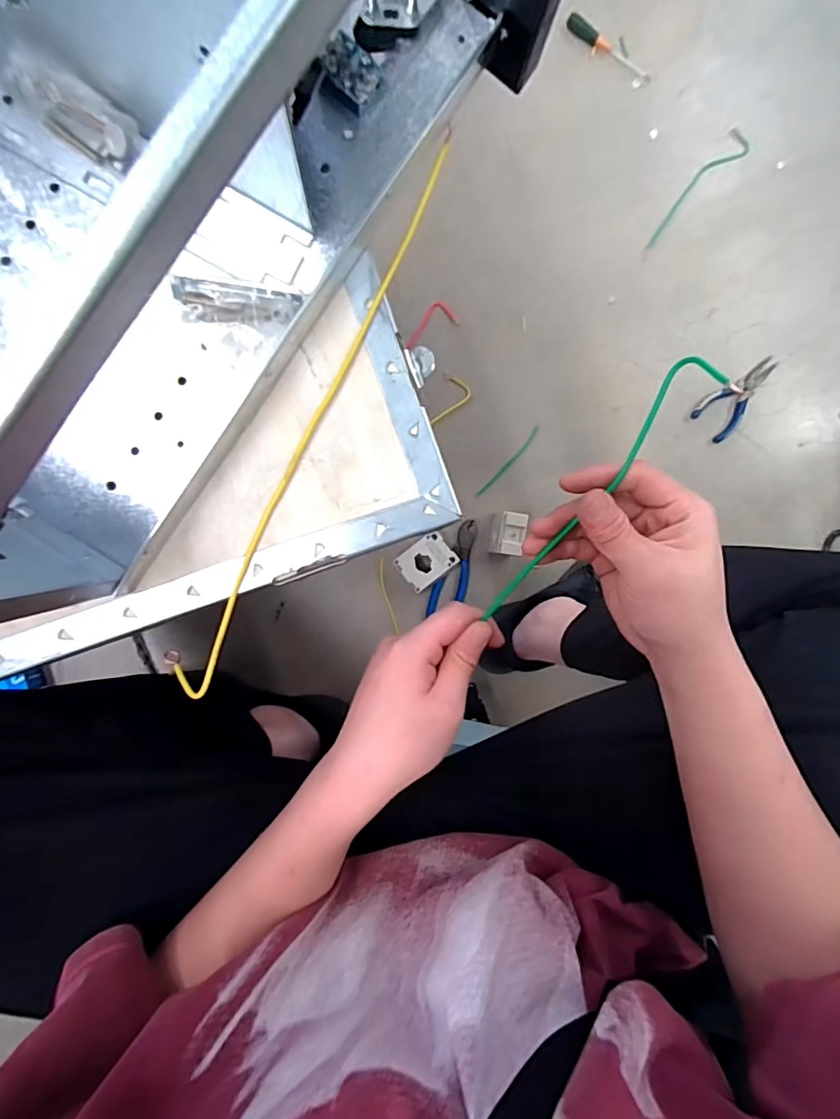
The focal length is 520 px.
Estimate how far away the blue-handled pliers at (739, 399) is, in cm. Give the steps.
Edges: (772, 356), (712, 443)
Actual span across the line of sight ≈ 16.6 cm
Span in pixels = √((772 − 712)² + (443 − 356)²) = 106 px
Depth = focal length × actual span / span in pixels = 520 × 16.6 / 106 = 81.4 cm
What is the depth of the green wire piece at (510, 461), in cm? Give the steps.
Edges: (538, 428), (477, 497)
Actual span across the line of sight ≈ 14.3 cm
Span in pixels = √((538 − 477)² + (497 − 428)²) = 92 px
Depth = focal length × actual span / span in pixels = 520 × 14.3 / 92 = 80.8 cm
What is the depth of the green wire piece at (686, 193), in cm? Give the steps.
Edges: (742, 134), (644, 253)
Actual span across the line of sight ≈ 23.6 cm
Span in pixels = √((742 − 644)² + (253 − 134)²) = 154 px
Depth = focal length × actual span / span in pixels = 520 × 23.6 / 154 = 79.7 cm
